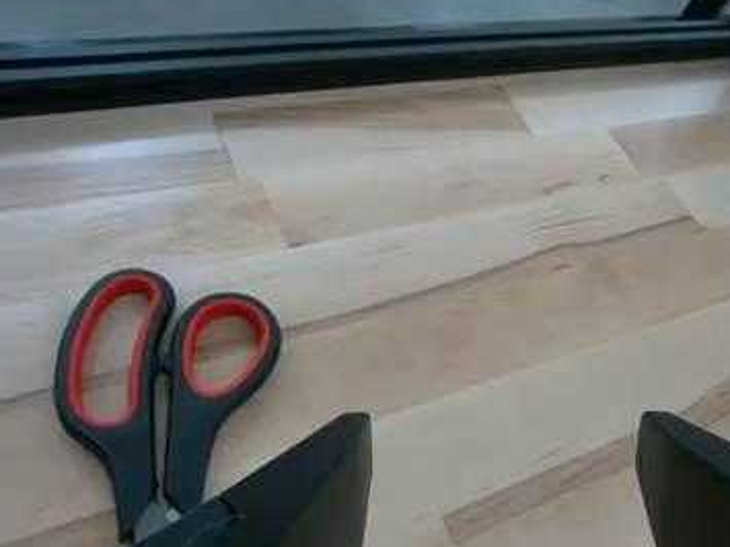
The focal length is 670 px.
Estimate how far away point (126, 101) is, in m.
0.310
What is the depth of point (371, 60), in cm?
36.5
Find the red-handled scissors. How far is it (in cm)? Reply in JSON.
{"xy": [118, 439], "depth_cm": 22.1}
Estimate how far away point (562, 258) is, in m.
0.342
